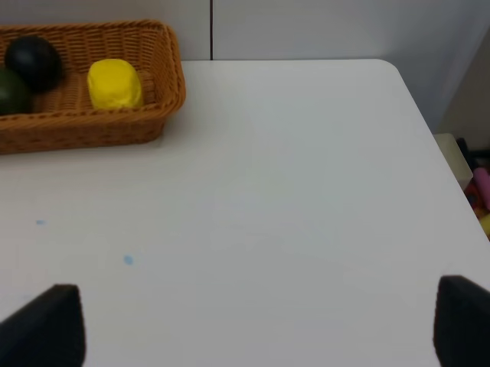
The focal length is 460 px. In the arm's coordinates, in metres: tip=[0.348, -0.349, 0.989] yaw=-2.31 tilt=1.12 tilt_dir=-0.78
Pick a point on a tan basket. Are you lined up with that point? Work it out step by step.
Tan basket: at (63, 121)
Where the gripper would land, going straight down: below the picture
Error right in the picture ≈ -0.169 m
Error up in the picture ≈ 0.304 m
Picture right, in the arm's axes = (cos(yaw), sin(yaw)) = (cos(-2.31), sin(-2.31)) = (-0.674, -0.739)
Picture up, in the arm's axes = (-sin(yaw), cos(yaw)) = (0.739, -0.674)
Move = error right × picture right + error up × picture up = -0.169 × (-0.674, -0.739) + 0.304 × (0.739, -0.674) = (0.339, -0.080) m
New position = tip + move = (0.348, -0.349) + (0.339, -0.080) = (0.687, -0.429) m
Distance to move = √(0.339² + (-0.080)²) = 0.348 m
Lined up (within 0.02 m)? 0.348 ≥ 0.02, so no
